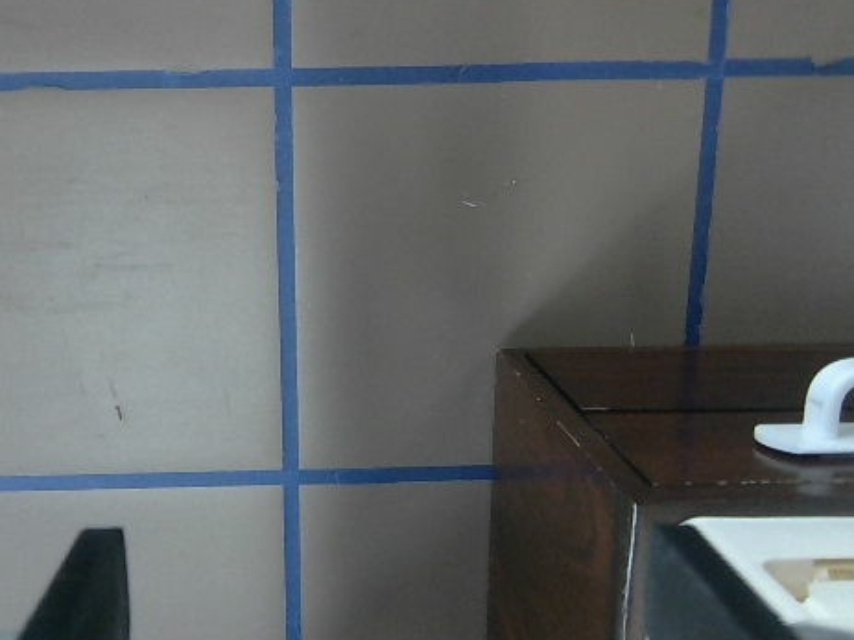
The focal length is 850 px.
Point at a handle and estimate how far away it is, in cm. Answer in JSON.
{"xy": [819, 436], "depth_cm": 36.7}
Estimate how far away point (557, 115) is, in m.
0.480
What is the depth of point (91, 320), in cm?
49.9
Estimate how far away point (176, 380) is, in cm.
50.6
